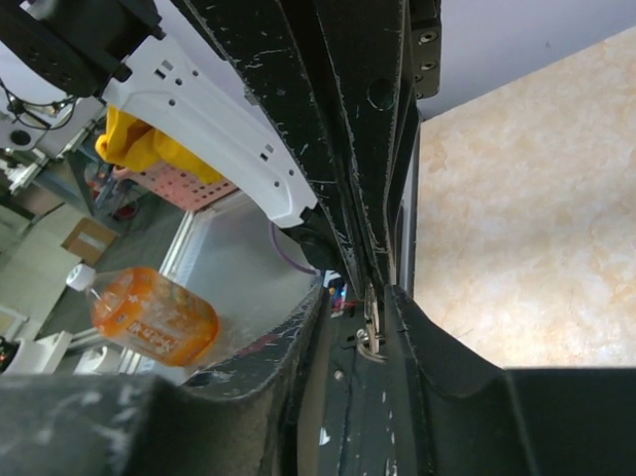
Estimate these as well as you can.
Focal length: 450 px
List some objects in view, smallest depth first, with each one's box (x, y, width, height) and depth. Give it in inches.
orange juice bottle: [67, 264, 152, 102]; 22.3 in
cardboard box: [62, 218, 56, 47]; 138.9 in

